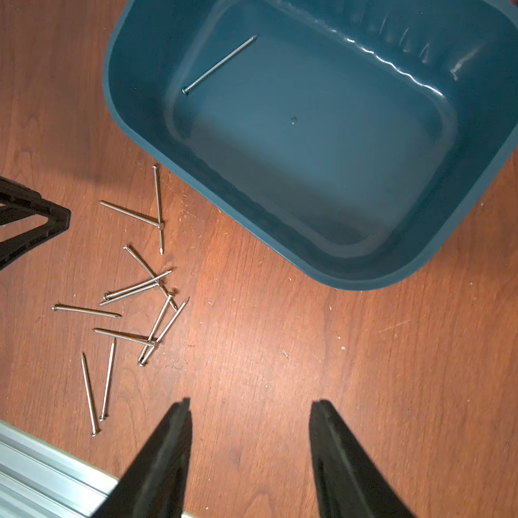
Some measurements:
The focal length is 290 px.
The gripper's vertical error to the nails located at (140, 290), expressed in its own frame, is 5.4 cm down.
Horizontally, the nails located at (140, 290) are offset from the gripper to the left.
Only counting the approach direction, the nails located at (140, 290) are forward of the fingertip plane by 15.8 cm.
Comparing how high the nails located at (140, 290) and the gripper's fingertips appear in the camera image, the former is higher.
